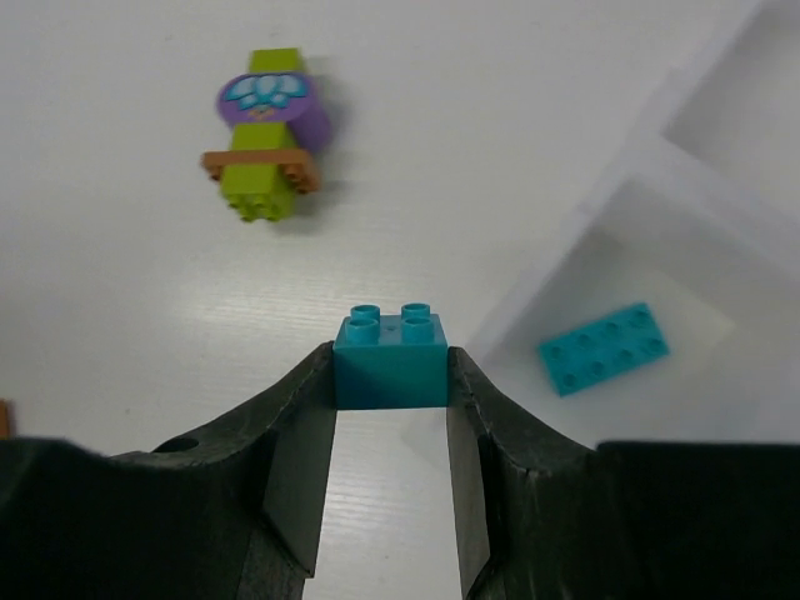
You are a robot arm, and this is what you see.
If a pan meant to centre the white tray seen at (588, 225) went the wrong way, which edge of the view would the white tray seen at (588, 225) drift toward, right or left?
right
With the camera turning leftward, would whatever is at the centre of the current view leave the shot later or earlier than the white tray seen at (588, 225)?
later
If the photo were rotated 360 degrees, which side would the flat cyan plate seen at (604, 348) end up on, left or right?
right
